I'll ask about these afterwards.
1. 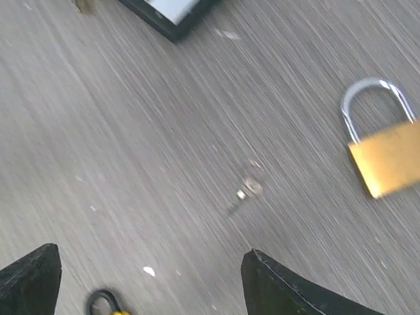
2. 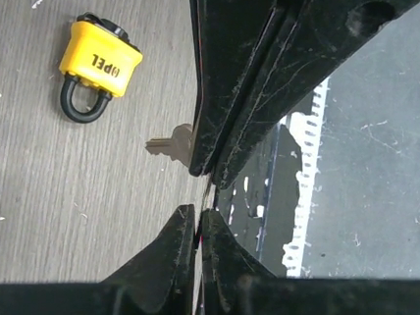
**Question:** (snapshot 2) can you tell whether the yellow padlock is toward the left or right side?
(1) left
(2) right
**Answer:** (1)

